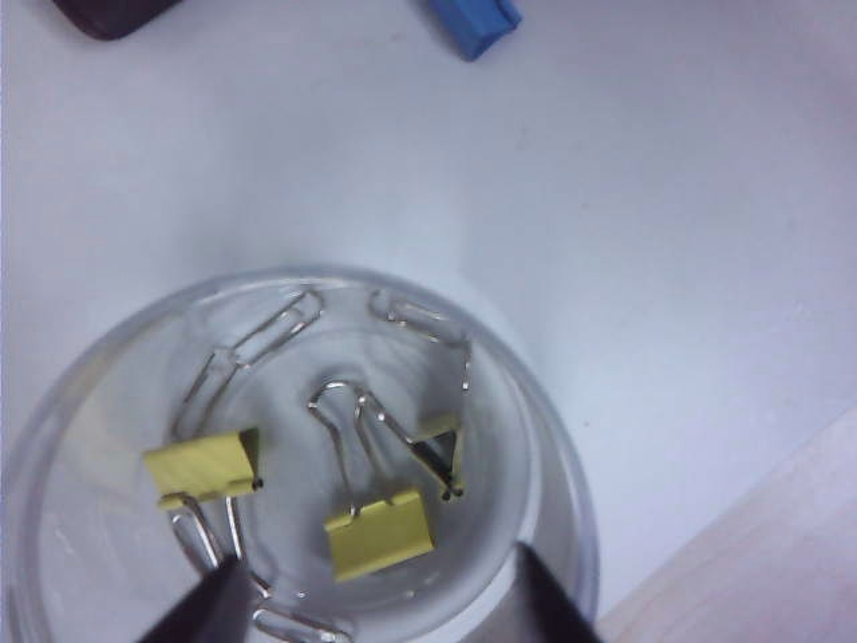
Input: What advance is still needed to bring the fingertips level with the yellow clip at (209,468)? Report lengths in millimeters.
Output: The forward offset of the yellow clip at (209,468) from the gripper's fingertips along the gripper's pointing direction is 49 mm.
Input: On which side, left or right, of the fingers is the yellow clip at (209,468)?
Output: Compared with the jaws, the yellow clip at (209,468) is off to the left.
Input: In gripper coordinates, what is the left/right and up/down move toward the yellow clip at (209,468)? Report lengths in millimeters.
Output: Aligning the claw with the yellow clip at (209,468) in the tool frame takes 48 mm to the left and 25 mm down.
